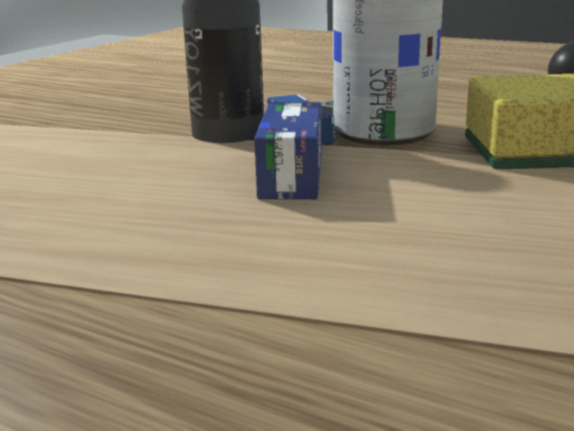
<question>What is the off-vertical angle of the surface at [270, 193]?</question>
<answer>1 deg</answer>
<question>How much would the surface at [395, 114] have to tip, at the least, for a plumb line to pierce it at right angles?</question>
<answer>90 deg</answer>
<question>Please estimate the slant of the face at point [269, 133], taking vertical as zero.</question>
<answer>89 deg</answer>
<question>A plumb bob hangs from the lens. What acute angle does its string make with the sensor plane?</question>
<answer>22 deg</answer>
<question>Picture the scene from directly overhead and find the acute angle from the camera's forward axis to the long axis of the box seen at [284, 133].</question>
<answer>5 deg</answer>
